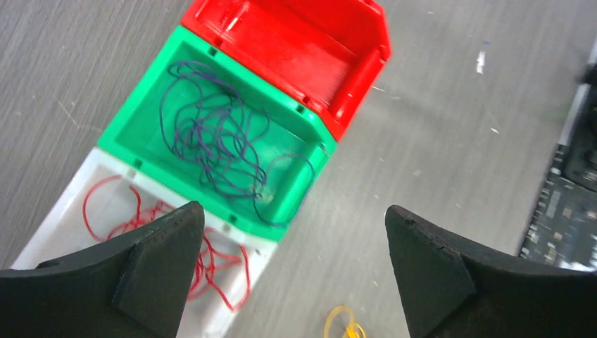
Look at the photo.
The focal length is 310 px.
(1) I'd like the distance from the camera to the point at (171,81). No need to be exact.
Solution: Approximately 27 cm.
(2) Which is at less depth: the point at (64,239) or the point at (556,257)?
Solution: The point at (64,239) is nearer the lens.
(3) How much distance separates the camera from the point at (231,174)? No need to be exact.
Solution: About 33 cm from the camera.
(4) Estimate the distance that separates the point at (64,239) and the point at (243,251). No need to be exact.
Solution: 15 cm or so.
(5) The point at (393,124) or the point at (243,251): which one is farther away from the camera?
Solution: the point at (393,124)
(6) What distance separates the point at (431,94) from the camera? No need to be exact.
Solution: I'd say 38 cm.
